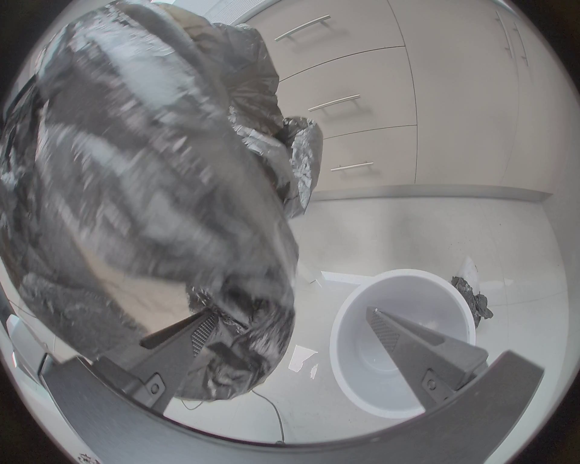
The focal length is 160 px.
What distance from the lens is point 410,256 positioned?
0.445m

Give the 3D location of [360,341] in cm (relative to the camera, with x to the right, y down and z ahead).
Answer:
(18.6, 28.7, 33.9)

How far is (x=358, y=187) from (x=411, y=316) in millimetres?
488

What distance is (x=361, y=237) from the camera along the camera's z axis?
22.73 inches

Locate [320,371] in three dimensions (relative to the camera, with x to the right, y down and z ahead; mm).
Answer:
(87, 404, 357)

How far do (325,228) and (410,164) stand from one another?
1.379ft

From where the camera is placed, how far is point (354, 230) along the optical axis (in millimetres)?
610

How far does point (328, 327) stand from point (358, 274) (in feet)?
0.660

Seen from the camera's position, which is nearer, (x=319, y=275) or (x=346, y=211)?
(x=319, y=275)

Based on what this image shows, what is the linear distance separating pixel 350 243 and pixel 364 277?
0.150 meters

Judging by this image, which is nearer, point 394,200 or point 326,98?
point 326,98

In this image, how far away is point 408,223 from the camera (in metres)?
0.514

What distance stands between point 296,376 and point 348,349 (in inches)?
10.05

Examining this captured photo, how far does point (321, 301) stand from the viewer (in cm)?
49.8

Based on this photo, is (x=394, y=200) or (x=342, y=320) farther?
(x=394, y=200)

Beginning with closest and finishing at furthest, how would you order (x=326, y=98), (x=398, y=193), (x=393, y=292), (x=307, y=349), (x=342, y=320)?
1. (x=342, y=320)
2. (x=393, y=292)
3. (x=326, y=98)
4. (x=307, y=349)
5. (x=398, y=193)

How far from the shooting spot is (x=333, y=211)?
72.4 cm

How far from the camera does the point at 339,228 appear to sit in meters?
0.649

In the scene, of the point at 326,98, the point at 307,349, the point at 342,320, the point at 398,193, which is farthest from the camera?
the point at 398,193

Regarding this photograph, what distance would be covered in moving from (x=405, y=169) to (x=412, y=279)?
42.1 centimetres

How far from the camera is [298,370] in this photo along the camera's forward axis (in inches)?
14.97

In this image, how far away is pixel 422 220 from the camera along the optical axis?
0.491m

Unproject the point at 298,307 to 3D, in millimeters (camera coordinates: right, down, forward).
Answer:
(30, 265, 518)
